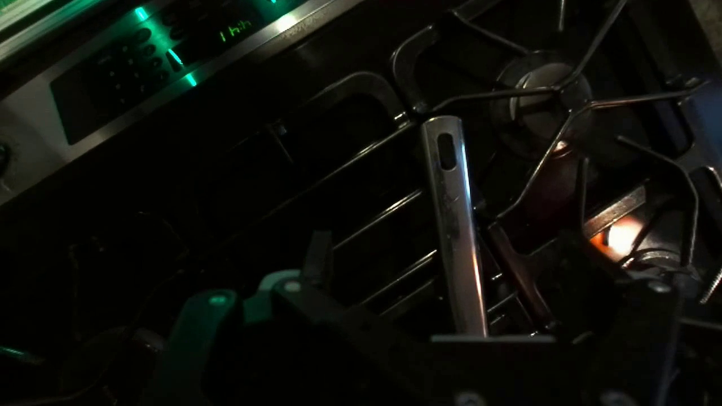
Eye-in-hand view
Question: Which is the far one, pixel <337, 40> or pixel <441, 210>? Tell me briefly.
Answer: Pixel <337, 40> sits farther back.

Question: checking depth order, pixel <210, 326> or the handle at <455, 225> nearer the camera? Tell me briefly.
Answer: Pixel <210, 326>, it seems.

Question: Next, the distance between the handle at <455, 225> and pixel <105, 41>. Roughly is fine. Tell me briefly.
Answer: Estimated: 36cm.

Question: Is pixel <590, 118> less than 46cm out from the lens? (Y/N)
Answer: Y

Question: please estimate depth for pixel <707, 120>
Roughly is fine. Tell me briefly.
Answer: 36cm or so.

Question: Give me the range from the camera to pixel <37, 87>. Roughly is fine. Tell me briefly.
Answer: The depth is 38cm.

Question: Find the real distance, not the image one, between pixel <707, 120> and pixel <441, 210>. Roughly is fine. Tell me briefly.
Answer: Just about 27cm.

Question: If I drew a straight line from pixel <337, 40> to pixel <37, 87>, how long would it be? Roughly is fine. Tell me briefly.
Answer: 28cm

